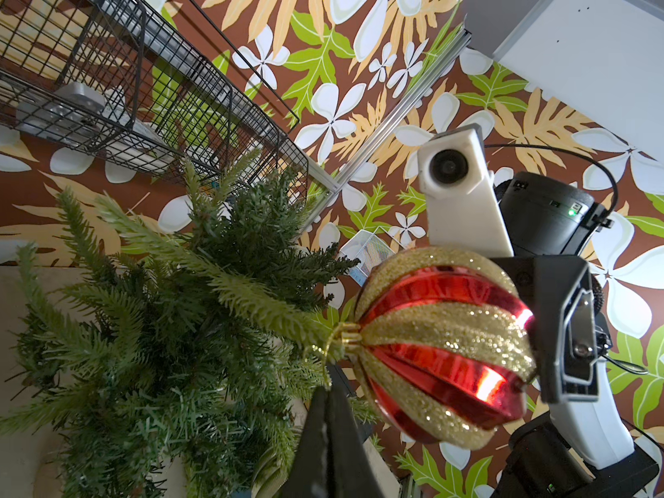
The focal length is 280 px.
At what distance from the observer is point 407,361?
0.095 metres

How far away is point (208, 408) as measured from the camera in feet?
0.784

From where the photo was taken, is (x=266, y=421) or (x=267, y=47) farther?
(x=267, y=47)

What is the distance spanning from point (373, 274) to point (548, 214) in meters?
0.171

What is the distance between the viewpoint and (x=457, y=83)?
82.3 cm

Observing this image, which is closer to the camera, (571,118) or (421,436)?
(421,436)

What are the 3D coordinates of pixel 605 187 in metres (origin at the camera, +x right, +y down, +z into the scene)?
(0.651, -0.138, 0.669)

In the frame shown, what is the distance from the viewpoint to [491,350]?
0.292 ft

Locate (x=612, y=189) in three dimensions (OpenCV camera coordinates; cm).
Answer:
(64.8, -13.0, 65.0)

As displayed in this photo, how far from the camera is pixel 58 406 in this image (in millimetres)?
169

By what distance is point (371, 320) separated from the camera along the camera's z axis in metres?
0.107

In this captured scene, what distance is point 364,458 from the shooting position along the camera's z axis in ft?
0.212

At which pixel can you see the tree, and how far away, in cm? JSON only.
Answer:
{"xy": [172, 328], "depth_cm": 19.5}

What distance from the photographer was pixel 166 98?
0.383 m

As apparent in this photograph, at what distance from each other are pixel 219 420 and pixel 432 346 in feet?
0.748

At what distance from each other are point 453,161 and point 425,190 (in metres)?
0.021

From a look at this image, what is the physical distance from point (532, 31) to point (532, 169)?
0.364 meters

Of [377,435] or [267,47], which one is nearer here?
[267,47]
